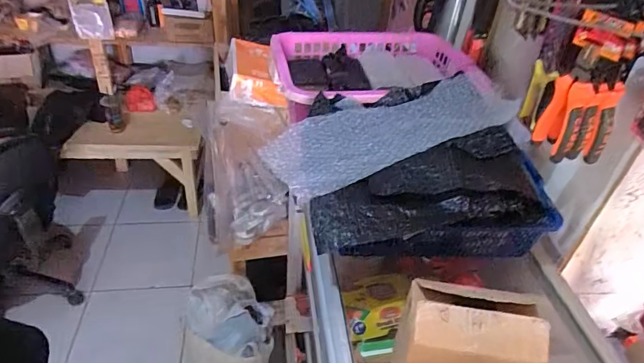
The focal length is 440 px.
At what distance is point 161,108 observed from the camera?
7.292 ft

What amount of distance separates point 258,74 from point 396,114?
18.49 inches

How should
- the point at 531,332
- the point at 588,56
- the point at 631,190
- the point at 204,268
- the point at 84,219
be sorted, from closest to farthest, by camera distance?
1. the point at 531,332
2. the point at 588,56
3. the point at 631,190
4. the point at 204,268
5. the point at 84,219

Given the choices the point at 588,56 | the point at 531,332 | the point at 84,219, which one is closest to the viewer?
the point at 531,332

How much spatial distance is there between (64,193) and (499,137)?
7.329 feet

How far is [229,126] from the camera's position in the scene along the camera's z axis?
104.8cm

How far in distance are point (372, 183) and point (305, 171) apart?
9.6 cm

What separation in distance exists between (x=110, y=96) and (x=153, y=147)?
37.6cm

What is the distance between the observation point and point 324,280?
2.026ft

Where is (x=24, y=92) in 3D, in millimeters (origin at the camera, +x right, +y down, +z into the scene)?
(-1421, -427, 2091)

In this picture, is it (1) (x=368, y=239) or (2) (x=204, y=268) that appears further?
(2) (x=204, y=268)

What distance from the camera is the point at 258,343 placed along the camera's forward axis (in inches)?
52.14

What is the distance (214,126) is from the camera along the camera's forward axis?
3.466 ft

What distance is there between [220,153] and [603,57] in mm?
806

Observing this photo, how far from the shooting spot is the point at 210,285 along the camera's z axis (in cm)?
143.7

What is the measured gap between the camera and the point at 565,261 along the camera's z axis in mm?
733

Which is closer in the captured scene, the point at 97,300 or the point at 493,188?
the point at 493,188

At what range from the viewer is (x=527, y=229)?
610 mm

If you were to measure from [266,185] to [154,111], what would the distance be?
1.320 m

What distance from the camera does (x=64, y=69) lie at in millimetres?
2343

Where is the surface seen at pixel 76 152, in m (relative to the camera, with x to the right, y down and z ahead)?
(-1.100, -0.129, 1.956)

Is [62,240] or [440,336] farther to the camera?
[62,240]

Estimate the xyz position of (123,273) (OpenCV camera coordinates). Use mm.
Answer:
(-895, 415, 1975)
